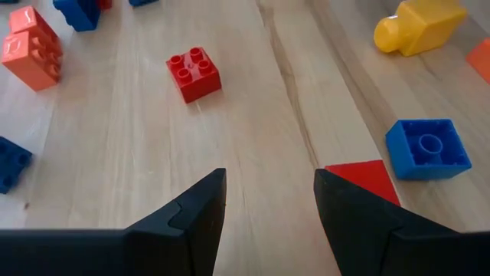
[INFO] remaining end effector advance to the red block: 9.4 cm.
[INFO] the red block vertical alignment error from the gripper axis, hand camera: Up: 3.9 cm.
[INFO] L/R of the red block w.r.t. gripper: Left.
